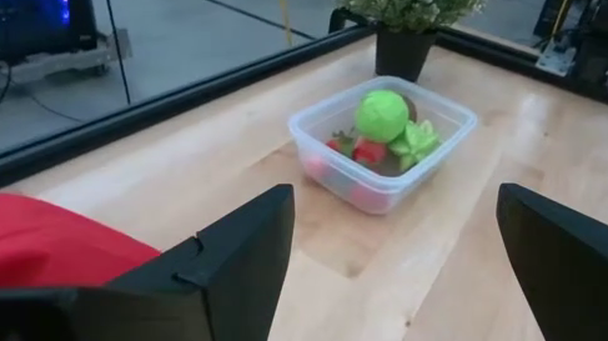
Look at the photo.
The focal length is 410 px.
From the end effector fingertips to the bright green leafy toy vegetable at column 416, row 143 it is 25.8 cm.
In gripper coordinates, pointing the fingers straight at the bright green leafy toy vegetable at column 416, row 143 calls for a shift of 3.7 cm to the right and 7.6 cm down.
